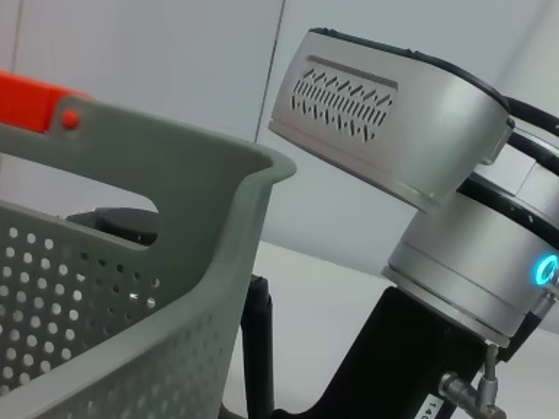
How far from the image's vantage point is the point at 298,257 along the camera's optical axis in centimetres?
88.7

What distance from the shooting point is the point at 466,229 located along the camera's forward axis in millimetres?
318

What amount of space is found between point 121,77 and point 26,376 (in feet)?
1.80

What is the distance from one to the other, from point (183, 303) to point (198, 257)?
116mm

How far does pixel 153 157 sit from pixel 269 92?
0.51 metres

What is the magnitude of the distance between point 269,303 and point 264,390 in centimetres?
4.7

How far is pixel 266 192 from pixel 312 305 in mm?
450

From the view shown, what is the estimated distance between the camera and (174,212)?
400 mm

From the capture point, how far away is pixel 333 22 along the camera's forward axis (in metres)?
0.87

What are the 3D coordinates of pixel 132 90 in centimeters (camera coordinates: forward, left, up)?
(93.9, 15.5, 12.6)

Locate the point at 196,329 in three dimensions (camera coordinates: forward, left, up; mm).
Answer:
(304, 28, -41)

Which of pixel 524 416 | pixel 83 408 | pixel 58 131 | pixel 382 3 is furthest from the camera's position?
pixel 382 3

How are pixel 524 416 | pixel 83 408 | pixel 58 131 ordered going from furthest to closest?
pixel 524 416 → pixel 58 131 → pixel 83 408

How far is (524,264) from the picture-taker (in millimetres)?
316

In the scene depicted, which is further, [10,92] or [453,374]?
[10,92]

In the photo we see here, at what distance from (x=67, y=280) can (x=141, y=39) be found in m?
0.54

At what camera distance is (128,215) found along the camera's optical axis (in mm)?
484

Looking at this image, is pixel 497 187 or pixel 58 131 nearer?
pixel 497 187

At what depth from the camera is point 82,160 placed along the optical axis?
0.42 meters

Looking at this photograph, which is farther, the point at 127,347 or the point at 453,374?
the point at 453,374

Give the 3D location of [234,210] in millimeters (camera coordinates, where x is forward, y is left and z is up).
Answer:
(305, 16, -1)

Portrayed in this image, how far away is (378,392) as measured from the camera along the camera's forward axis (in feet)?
1.08

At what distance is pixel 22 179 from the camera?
60.6 cm
